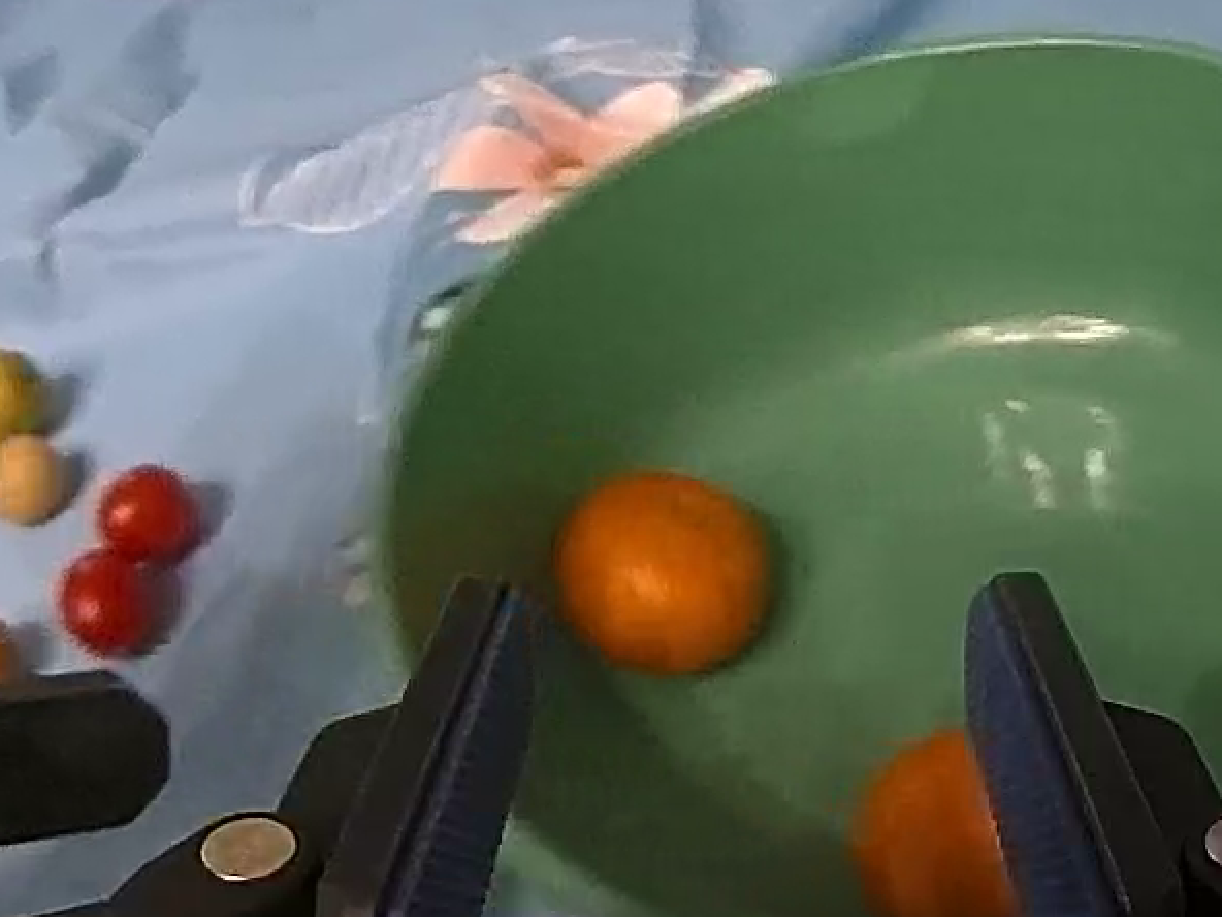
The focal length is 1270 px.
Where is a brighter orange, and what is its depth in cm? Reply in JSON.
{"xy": [657, 562], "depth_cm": 24.1}
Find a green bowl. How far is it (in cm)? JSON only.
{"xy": [1173, 329], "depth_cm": 27.5}
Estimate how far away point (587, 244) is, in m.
0.262
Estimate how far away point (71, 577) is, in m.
0.289
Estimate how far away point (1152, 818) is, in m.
0.082
